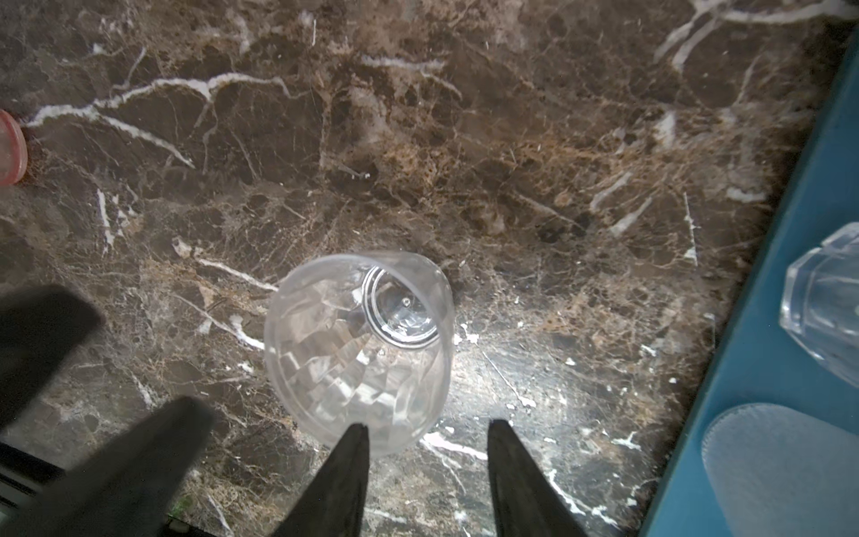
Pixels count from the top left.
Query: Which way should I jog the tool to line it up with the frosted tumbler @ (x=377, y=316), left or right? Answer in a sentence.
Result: For alignment with the frosted tumbler @ (x=377, y=316), the direction of travel is left.
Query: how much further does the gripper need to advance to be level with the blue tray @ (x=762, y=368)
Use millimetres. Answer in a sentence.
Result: In the pointing direction, the distance still to close between the jaws and the blue tray @ (x=762, y=368) is 49 millimetres.
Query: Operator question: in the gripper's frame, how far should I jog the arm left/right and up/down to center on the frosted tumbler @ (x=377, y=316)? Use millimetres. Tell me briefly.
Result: Shift 33 millimetres left and 22 millimetres down.
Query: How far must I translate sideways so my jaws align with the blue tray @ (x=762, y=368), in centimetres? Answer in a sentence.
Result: The left/right gap between the gripper fingers and the blue tray @ (x=762, y=368) measures 16.1 centimetres right.
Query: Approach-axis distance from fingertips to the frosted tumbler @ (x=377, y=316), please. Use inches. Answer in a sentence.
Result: The gripper's remaining advance to be level with the frosted tumbler @ (x=377, y=316) is 3.7 inches.
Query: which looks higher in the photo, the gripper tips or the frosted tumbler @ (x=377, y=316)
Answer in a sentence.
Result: The frosted tumbler @ (x=377, y=316) is higher in the photo.
